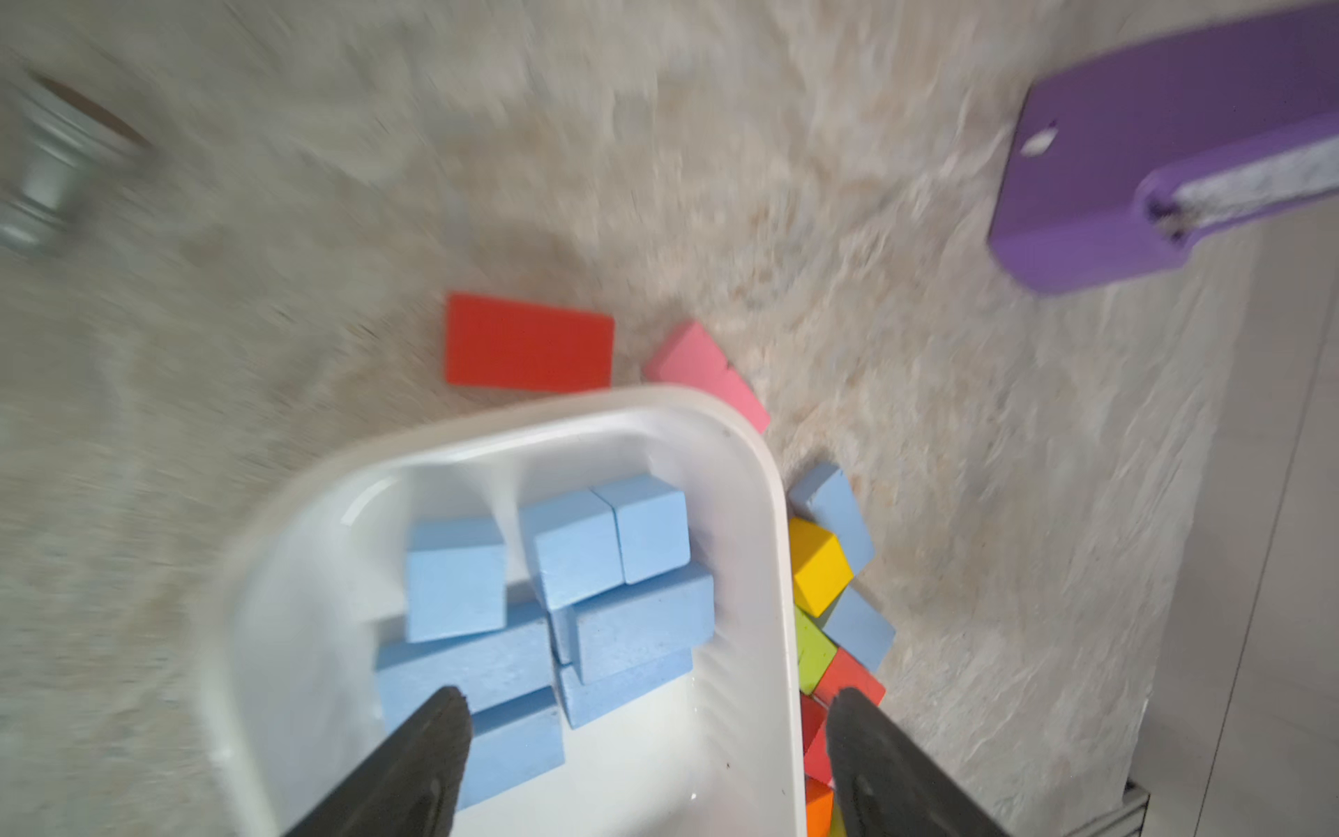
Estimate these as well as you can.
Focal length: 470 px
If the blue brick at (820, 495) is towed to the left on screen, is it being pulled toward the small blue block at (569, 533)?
yes
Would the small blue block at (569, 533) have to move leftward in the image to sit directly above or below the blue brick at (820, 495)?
no
